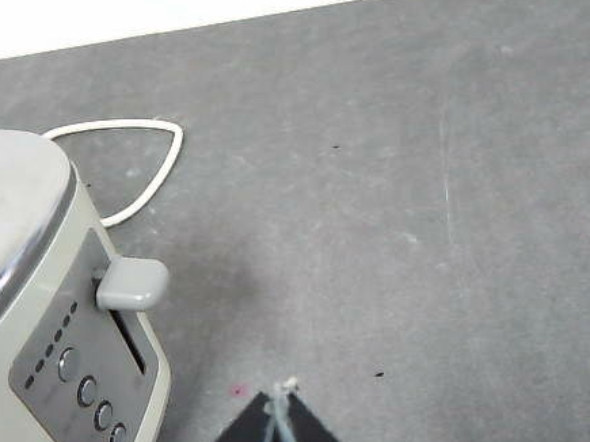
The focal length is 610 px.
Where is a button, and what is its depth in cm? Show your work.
Pixel: (68, 365)
Edge pixels: (69, 347), (69, 381)
Apparent size = 381 - 347 = 34 px
Actual size ≈ 1.5 cm
Depth = focal length * actual size / apparent size = 610 * 1.5 / 34 = 26.9 cm
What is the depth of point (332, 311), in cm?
41.6
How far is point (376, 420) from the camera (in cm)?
35.8
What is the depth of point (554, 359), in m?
0.368
